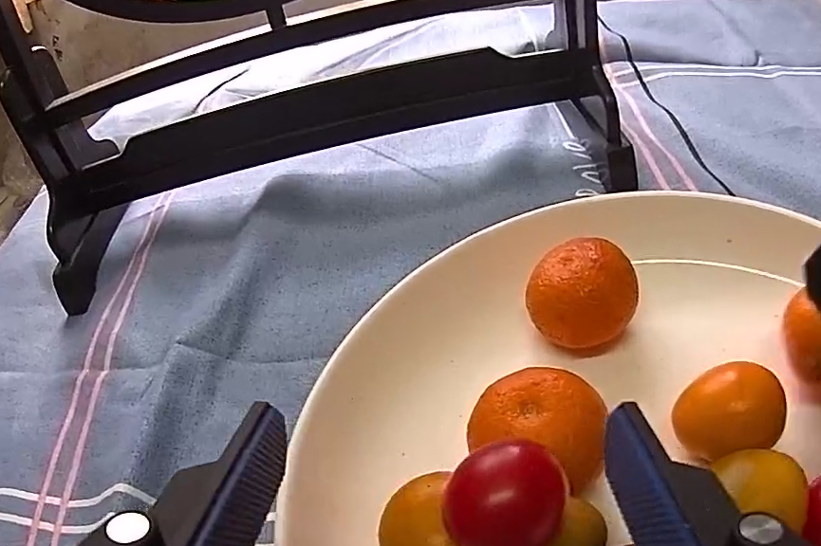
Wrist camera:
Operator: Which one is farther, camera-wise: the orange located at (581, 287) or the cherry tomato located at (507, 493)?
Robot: the orange
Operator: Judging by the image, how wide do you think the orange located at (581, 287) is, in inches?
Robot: approx. 1.7 inches
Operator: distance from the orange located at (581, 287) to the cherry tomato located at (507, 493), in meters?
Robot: approx. 0.099 meters
